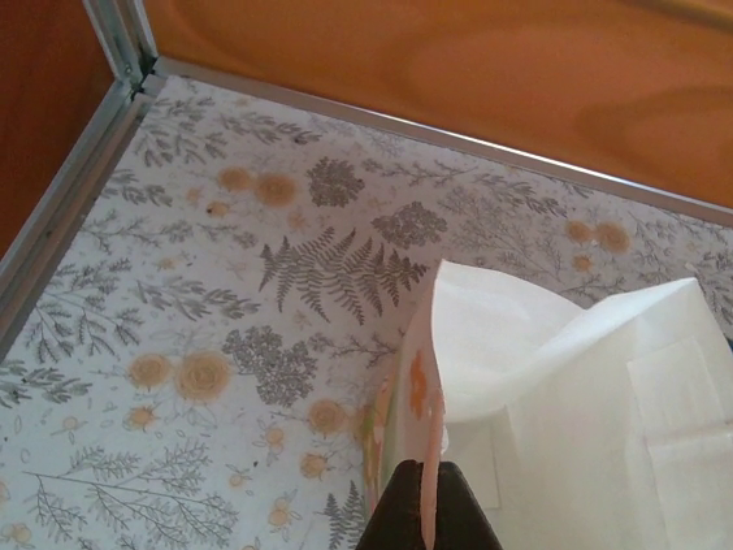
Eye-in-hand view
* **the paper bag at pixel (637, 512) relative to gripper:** Right: 8.4cm, down: 8.6cm, forward: 7.1cm
